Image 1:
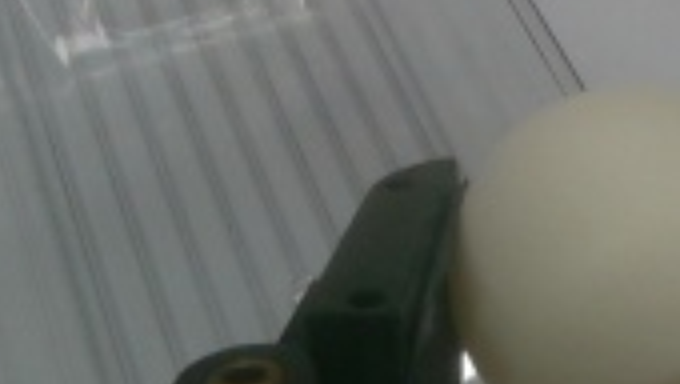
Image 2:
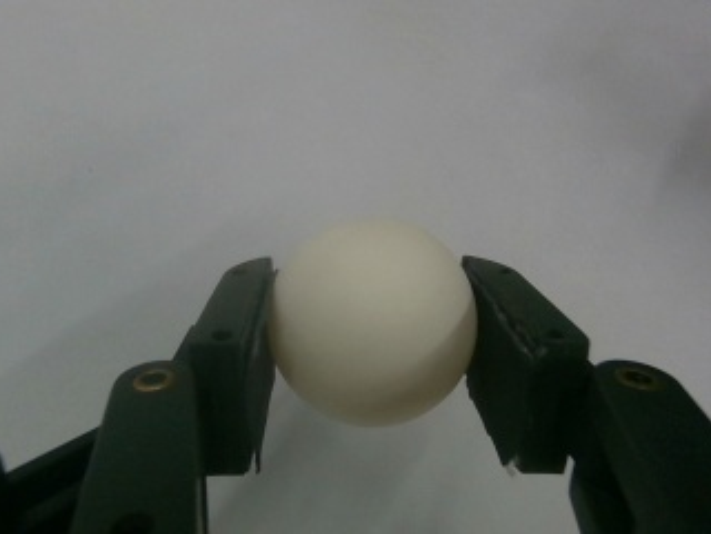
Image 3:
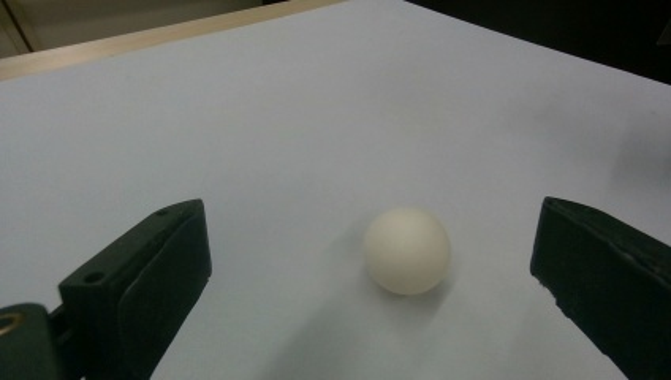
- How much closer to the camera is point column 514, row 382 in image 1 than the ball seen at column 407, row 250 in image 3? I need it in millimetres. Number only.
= 56
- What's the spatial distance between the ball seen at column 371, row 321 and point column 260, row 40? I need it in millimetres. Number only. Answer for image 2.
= 186
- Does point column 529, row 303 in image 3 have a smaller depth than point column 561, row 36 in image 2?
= Yes
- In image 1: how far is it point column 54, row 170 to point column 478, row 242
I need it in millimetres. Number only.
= 154
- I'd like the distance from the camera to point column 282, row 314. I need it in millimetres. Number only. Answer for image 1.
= 200
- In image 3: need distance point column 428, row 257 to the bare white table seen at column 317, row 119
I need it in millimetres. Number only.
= 156
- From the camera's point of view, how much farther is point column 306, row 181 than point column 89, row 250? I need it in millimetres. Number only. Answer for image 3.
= 48
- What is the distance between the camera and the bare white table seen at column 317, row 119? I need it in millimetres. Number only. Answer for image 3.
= 262
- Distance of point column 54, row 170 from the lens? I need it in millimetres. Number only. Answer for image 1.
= 218
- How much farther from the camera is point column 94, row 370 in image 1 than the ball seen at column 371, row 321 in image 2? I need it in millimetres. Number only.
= 130
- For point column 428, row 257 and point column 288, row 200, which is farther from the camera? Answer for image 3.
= point column 288, row 200
